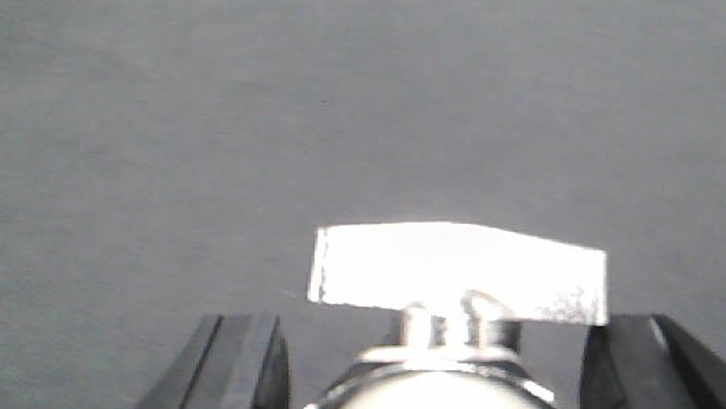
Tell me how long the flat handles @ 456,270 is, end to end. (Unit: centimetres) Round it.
Roughly 5 cm at its longest.
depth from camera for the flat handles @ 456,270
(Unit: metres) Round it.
0.11 m, roughly.
